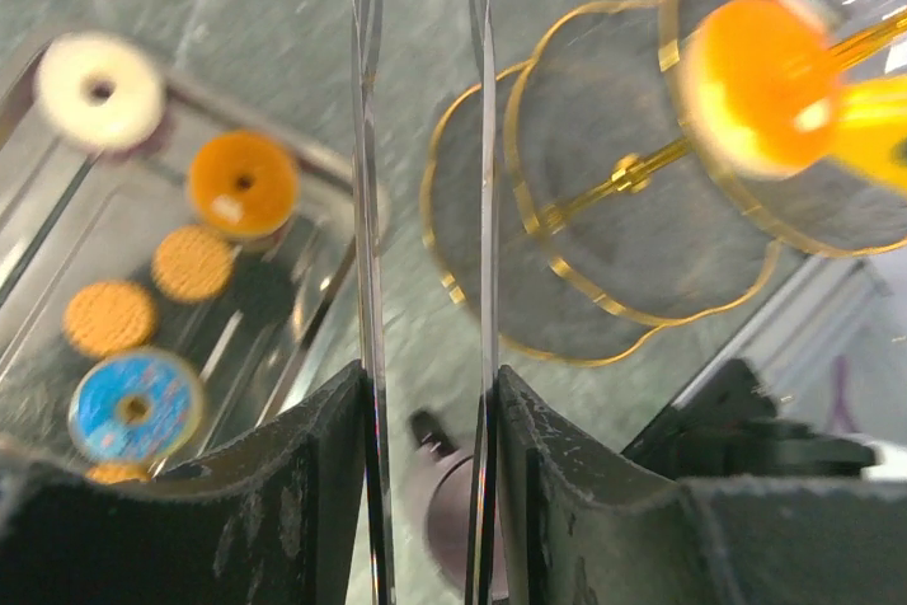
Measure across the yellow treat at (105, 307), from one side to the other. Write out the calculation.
True size ≈ 4.6 cm
Edge pixels: (97, 282), (120, 351)
Size in the image = √((120 - 97)² + (351 - 282)²) = 73 px
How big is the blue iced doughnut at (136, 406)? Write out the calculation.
True size ≈ 6.7 cm
Edge pixels: (135, 350), (135, 463)
Size in the image = 463 - 350 = 113 px
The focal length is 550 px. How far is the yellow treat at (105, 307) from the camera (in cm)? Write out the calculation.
Depth = focal length · true size / size in the image = 550 · 4.6 / 73 = 34.7 cm
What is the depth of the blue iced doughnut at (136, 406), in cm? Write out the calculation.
Depth = focal length · true size / size in the image = 550 · 6.7 / 113 = 32.6 cm
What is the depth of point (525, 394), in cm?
11.6
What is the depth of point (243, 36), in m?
0.398
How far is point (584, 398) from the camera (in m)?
0.448
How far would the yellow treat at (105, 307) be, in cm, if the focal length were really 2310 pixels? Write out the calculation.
Depth = focal length · true size / size in the image = 2310 · 4.6 / 73 = 145.6 cm
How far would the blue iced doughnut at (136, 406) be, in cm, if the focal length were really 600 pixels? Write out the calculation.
Depth = focal length · true size / size in the image = 600 · 6.7 / 113 = 35.6 cm
